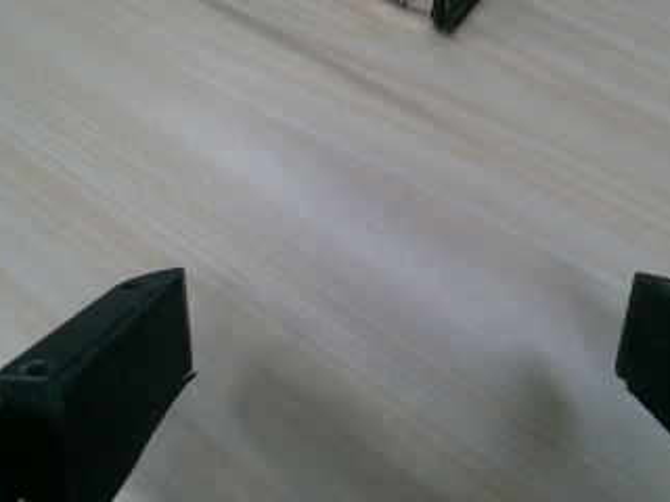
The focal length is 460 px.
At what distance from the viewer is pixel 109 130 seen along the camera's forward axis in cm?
14.3

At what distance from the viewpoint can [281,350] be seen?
114 millimetres

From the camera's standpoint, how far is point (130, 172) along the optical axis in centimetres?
13.6

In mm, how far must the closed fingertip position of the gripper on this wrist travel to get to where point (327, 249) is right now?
22

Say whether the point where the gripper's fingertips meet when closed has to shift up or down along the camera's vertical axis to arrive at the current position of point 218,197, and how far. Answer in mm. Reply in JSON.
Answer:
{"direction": "up", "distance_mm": 24}

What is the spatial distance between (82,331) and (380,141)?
0.098 meters

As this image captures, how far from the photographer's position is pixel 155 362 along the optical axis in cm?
7.7

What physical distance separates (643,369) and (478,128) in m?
0.086

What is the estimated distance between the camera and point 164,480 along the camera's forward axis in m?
0.103

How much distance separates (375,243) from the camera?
125 mm

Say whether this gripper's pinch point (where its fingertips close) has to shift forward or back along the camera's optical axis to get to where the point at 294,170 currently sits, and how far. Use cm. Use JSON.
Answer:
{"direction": "forward", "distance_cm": 2.3}

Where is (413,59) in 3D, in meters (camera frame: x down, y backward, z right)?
(-0.064, -0.151, 0.027)

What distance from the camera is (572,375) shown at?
4.30 inches

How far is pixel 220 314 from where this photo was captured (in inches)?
4.65

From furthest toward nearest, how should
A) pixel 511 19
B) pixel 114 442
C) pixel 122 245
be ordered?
1. pixel 511 19
2. pixel 122 245
3. pixel 114 442

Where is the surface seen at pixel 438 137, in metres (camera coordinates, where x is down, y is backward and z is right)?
(-0.035, -0.138, 0.032)

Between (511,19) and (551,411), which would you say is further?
(511,19)

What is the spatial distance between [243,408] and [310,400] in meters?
0.016

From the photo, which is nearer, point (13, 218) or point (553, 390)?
point (553, 390)

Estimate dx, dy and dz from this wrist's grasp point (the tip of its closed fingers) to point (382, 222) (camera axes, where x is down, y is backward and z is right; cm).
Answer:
(-1.6, -1.6, -0.1)

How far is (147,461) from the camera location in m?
0.105

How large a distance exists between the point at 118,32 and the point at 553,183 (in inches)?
5.99

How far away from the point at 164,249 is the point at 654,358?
4.53 inches

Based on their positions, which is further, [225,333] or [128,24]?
[128,24]

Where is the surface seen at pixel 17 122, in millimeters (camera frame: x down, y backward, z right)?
(-40, -145, -98)

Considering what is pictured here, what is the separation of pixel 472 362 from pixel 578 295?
0.115 ft

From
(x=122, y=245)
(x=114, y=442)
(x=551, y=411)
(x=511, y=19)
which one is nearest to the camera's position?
(x=114, y=442)
